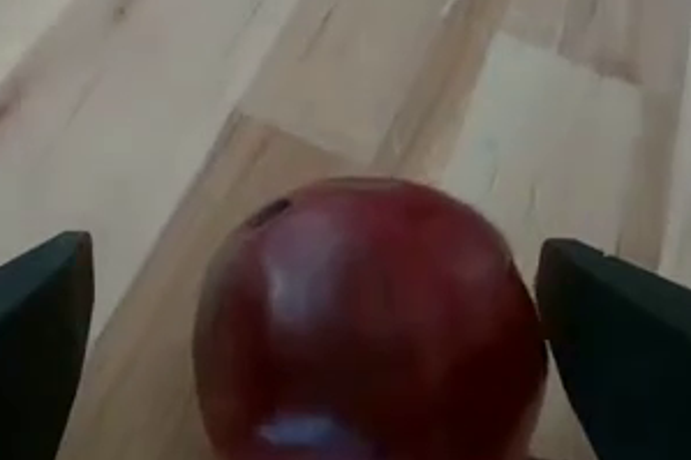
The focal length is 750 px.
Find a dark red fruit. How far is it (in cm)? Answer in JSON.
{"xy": [370, 354], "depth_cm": 8.7}
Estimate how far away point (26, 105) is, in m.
0.148
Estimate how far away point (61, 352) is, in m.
0.093
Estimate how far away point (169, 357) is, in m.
0.124
